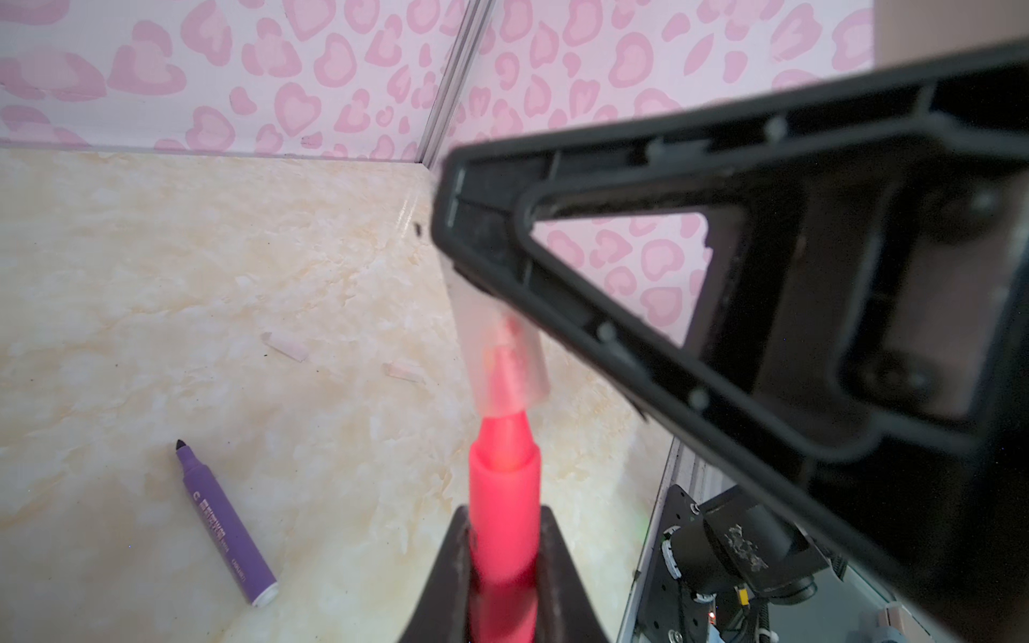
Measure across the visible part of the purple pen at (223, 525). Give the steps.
True span ≈ 12.1 cm
Opposite edges: (176, 446), (269, 602)
Span in pixels = √((269 - 176)² + (602 - 446)²) = 182 px
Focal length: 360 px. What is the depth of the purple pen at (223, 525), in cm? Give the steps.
Distance = focal length · true span / span in pixels = 360 · 12.1 / 182 = 23.9 cm
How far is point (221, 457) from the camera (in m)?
0.27
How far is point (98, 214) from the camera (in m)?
0.35
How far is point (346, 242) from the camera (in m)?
0.50
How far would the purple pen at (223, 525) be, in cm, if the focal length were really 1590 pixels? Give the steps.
Distance = focal length · true span / span in pixels = 1590 · 12.1 / 182 = 105.7 cm
